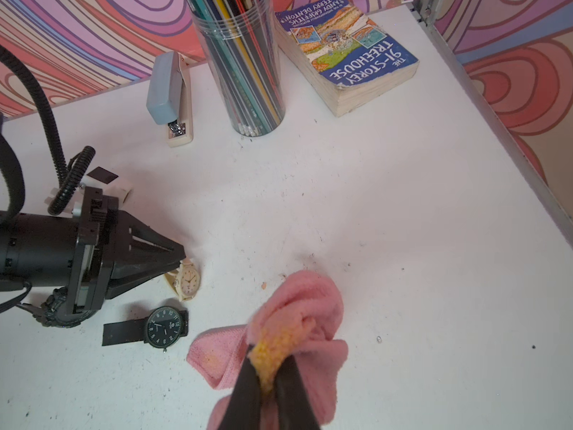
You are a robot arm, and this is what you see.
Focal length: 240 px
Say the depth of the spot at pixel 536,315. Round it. 24 cm
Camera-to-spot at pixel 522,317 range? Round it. 24 cm
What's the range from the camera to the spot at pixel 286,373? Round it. 8 cm
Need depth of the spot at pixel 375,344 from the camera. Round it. 24 cm
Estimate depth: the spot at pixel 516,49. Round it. 32 cm
